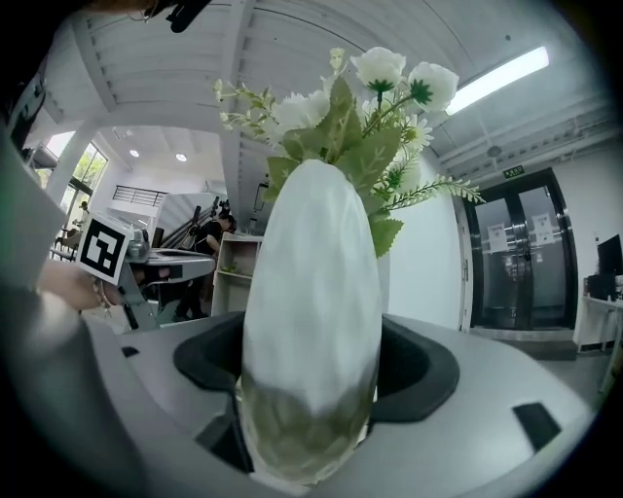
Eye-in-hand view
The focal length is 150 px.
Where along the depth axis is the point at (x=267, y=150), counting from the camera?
78 inches
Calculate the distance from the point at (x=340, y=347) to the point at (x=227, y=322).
2 inches
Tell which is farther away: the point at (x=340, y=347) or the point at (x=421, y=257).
the point at (x=421, y=257)
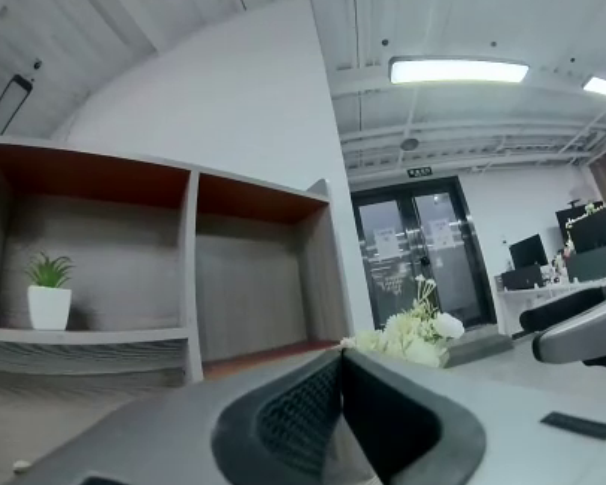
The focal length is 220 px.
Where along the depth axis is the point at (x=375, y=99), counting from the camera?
72 inches
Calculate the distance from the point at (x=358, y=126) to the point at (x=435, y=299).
94 inches
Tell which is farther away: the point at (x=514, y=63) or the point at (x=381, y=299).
the point at (x=381, y=299)
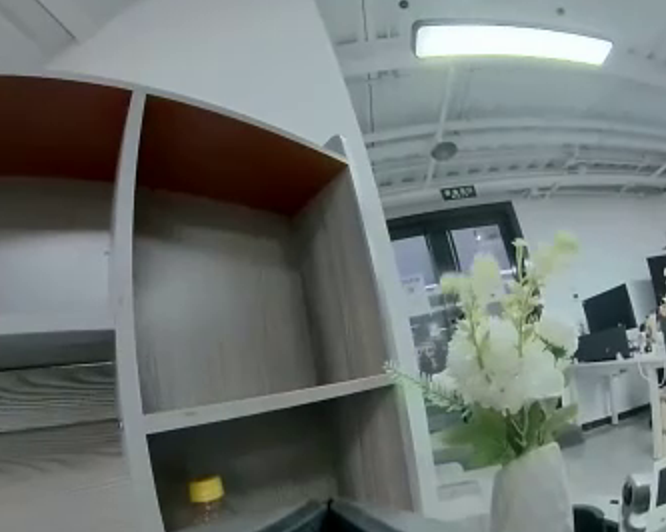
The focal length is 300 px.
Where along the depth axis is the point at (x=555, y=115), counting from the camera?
88 inches
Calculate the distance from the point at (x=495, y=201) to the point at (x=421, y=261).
45 inches
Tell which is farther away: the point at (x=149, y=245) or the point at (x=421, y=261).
the point at (x=421, y=261)
